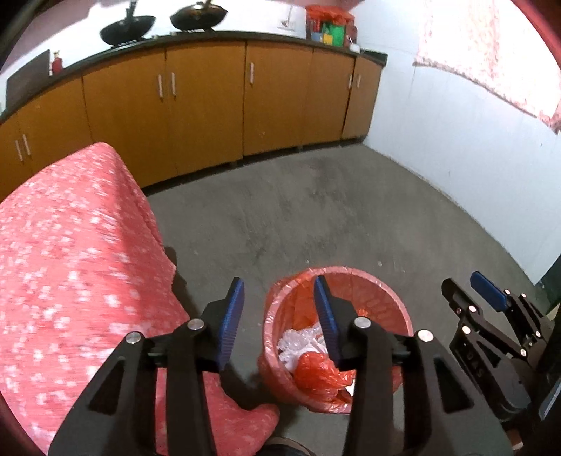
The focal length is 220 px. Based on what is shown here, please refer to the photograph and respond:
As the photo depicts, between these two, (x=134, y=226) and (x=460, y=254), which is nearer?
(x=134, y=226)

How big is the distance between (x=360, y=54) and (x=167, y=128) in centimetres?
131.9

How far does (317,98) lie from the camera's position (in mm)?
1150

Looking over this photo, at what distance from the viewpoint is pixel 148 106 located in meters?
0.688

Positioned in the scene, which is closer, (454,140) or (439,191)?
(454,140)

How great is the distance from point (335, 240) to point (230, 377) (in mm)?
633

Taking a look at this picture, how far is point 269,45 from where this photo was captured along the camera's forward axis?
0.781 m

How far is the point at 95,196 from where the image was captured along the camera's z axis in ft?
0.573

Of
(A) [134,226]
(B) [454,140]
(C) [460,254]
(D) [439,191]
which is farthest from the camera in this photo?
(D) [439,191]

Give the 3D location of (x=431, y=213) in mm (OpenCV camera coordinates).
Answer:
(907, -89, 1060)

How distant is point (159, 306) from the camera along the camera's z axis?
0.628 feet

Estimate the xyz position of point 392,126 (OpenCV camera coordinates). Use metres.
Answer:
(0.895, -0.813, 1.413)

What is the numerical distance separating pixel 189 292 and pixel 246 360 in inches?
11.22

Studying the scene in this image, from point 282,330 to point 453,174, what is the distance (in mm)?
1550

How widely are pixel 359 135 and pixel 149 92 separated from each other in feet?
5.046

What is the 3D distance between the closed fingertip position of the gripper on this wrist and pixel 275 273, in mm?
607

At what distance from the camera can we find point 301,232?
0.872m

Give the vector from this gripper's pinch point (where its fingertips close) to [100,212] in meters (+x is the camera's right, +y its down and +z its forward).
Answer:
(-0.183, -0.051, 0.033)

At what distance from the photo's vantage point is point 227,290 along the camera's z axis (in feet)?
2.180

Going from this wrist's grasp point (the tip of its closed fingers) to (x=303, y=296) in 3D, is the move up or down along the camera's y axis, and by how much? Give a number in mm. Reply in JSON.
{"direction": "down", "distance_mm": 102}

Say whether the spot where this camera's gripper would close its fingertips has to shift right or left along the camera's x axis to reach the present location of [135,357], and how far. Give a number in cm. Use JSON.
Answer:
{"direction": "left", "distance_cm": 5.1}

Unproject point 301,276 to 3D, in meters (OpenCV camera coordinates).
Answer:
(0.040, 0.090, 0.398)

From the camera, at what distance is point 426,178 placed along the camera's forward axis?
1.337 metres

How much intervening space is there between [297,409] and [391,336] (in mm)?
554

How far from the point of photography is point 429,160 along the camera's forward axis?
1.268m

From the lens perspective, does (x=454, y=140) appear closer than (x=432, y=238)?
No

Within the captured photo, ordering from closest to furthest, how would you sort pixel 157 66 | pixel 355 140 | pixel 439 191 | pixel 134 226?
pixel 134 226 < pixel 157 66 < pixel 439 191 < pixel 355 140
